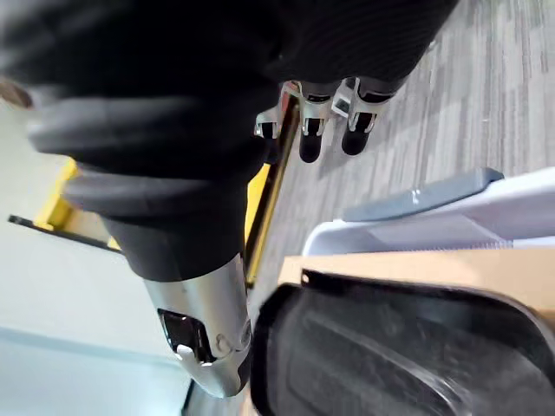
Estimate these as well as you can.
Question: i need the depth for pixel <413, 171>
A) 0.418 m
B) 0.958 m
C) 0.276 m
D) 0.632 m
Answer: B)

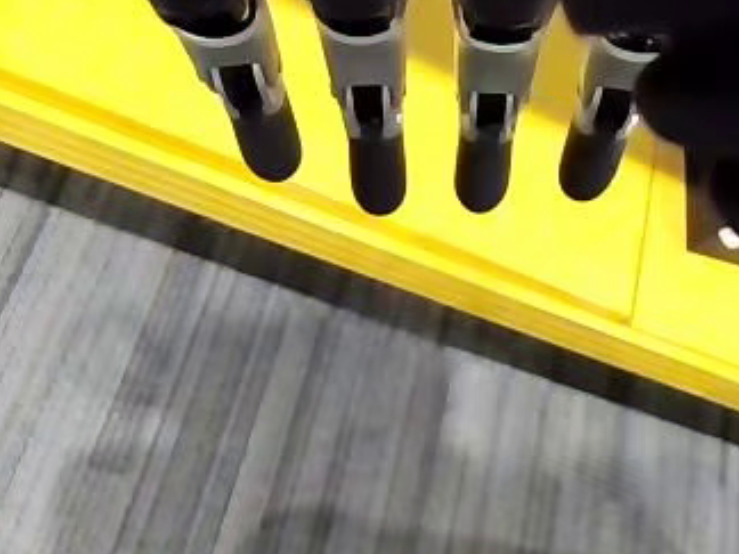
Question: i need the depth for pixel <5, 493>
A) 0.066 m
B) 0.134 m
C) 0.552 m
D) 0.272 m
Answer: C)

